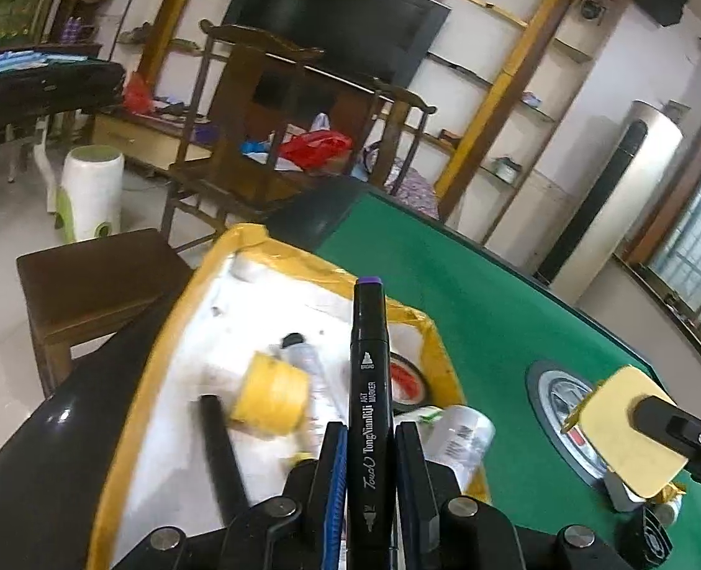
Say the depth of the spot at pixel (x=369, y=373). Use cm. 12.2 cm
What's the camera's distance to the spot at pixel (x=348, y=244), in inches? 18.5 in
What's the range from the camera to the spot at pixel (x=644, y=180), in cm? 151.5 cm
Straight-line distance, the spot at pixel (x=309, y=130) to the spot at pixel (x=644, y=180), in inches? 74.0 in
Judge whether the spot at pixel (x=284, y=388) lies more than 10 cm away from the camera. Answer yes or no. yes
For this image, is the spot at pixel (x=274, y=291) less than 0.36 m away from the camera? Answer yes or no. yes
